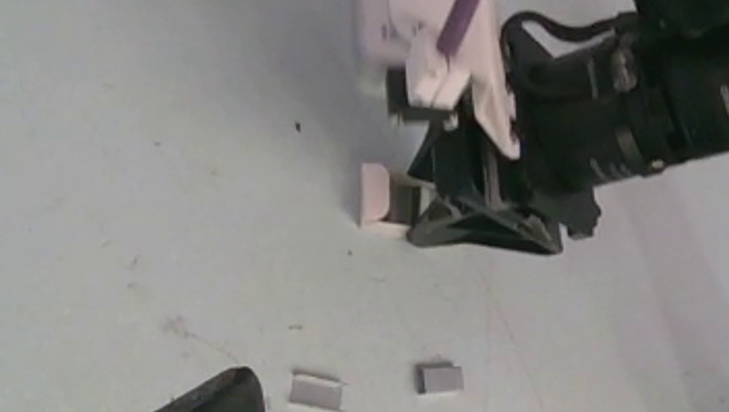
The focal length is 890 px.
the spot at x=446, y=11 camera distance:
30 cm
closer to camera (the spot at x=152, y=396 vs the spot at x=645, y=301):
The spot at x=152, y=396
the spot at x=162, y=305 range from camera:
37 cm
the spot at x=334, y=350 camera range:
42 cm
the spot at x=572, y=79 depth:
34 cm
